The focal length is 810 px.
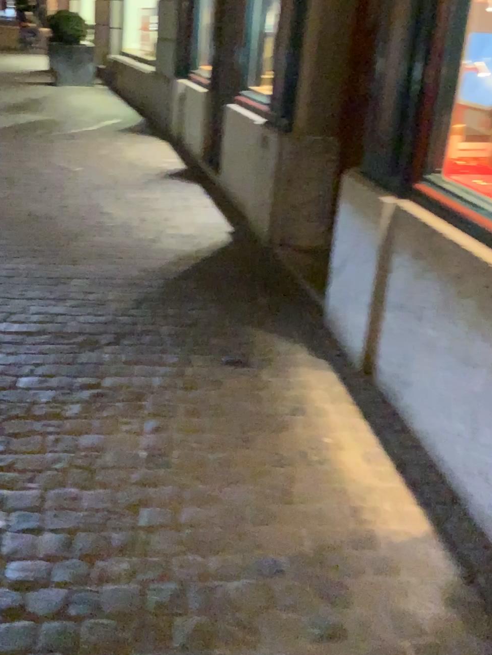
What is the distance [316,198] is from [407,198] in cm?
163

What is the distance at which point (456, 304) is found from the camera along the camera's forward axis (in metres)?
2.58

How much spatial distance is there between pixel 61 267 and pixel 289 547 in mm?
2445

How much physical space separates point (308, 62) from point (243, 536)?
119 inches

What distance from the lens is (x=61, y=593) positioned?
1.96m

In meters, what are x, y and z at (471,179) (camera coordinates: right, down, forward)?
(0.81, -0.53, 2.90)

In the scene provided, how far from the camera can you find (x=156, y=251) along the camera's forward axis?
4.52 meters

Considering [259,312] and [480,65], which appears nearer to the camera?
[480,65]

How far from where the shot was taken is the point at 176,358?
3277mm

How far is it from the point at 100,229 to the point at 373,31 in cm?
195

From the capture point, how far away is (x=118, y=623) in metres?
1.89

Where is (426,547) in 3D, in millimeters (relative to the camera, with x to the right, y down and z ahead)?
(489, 598, 2241)

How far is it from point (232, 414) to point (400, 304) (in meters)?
0.76

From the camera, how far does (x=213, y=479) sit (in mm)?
2486

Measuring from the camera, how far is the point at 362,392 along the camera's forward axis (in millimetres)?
3153

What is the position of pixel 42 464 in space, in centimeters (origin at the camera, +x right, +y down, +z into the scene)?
(-63, 42, 249)

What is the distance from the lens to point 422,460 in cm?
270

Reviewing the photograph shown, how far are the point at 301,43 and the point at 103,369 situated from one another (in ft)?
7.80

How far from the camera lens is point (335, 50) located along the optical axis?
4394 millimetres
